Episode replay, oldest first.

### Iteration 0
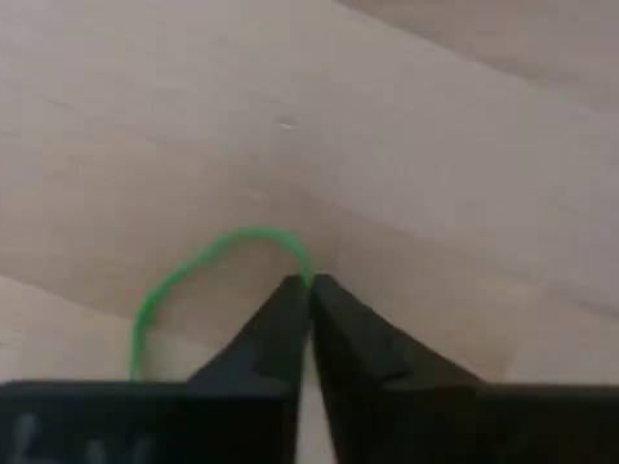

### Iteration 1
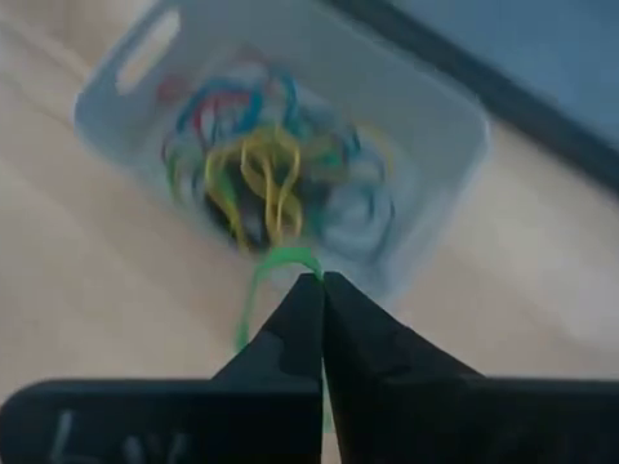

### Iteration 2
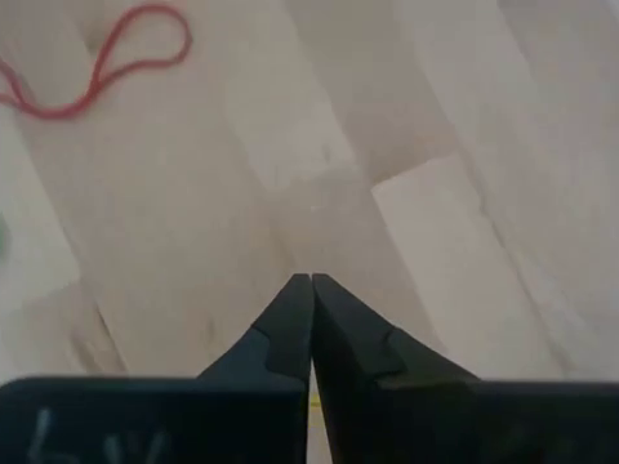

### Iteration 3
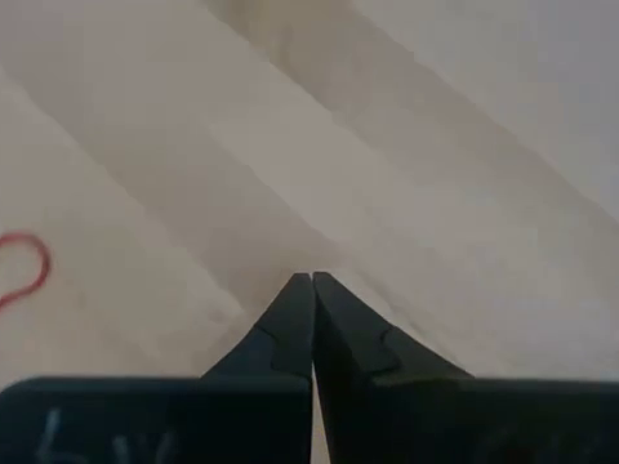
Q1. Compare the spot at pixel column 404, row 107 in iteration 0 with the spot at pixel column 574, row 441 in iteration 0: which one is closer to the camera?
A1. the spot at pixel column 574, row 441 in iteration 0

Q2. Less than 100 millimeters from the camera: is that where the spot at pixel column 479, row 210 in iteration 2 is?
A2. no

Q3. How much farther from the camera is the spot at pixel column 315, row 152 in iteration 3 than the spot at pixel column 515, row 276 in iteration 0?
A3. 88 millimeters

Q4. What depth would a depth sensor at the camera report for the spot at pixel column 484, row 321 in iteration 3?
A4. about 189 millimeters

